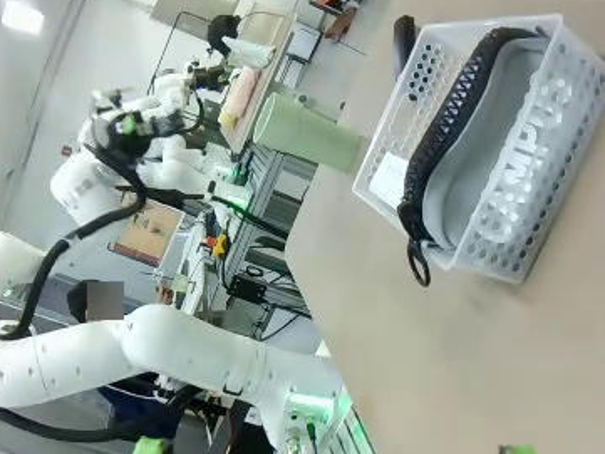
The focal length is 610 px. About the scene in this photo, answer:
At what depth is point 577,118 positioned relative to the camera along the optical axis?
428 mm

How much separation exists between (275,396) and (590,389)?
70.6 cm

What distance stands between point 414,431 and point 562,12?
420 millimetres

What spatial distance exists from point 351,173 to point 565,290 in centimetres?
59.2

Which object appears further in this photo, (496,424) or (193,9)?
(193,9)

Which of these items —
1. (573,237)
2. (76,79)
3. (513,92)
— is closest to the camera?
(573,237)

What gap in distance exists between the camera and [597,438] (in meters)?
0.33

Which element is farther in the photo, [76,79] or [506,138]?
[76,79]

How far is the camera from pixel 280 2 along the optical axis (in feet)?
17.57

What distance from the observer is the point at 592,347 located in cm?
36.2

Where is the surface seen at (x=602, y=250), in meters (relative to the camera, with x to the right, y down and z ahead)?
(0.207, 0.014, 0.384)

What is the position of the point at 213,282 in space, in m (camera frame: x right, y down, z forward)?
(-0.414, 0.256, 2.797)

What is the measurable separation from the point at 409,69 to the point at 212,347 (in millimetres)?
545

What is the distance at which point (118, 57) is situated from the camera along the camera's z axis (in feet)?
16.36

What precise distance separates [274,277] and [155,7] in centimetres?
315.1

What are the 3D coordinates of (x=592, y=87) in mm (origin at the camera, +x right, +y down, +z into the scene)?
(222, -110, 423)

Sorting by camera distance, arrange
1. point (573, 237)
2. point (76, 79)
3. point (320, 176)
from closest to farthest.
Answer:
point (573, 237), point (320, 176), point (76, 79)

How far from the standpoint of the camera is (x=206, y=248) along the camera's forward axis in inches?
109.33

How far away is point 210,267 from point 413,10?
200.3 cm

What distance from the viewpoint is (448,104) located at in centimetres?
46.7

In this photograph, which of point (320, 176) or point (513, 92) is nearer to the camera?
point (513, 92)

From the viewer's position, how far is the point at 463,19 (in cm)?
72.3

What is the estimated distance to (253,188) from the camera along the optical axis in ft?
7.96
